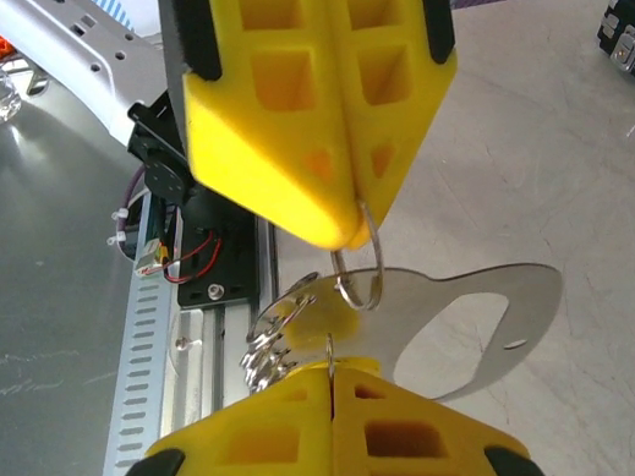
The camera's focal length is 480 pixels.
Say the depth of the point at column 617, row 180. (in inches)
Approximately 16.5 in

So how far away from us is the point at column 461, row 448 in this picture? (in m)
Approximately 0.064 m

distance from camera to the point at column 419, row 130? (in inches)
Approximately 3.4 in

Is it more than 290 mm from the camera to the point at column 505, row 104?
Yes

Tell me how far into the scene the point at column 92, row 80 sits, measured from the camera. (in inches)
Approximately 12.7 in

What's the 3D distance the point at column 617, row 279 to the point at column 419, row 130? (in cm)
Approximately 36.4 cm

